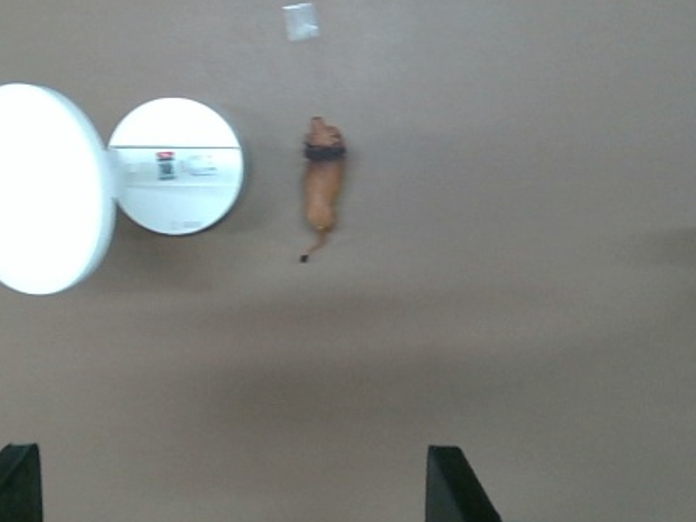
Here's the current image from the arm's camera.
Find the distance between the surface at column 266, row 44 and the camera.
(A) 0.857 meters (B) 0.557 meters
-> (B) 0.557 meters
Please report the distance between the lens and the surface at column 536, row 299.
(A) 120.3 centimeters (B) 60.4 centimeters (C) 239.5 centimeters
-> (B) 60.4 centimeters
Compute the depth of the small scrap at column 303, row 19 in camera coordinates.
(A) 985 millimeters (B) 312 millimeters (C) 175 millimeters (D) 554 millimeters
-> (D) 554 millimeters
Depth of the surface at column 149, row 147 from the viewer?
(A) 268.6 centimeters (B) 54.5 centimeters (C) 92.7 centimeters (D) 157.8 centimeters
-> (B) 54.5 centimeters
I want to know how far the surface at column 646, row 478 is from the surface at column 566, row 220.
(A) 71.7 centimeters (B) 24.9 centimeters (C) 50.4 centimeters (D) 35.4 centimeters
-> (B) 24.9 centimeters
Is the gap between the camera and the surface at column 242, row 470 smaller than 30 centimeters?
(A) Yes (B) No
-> (B) No
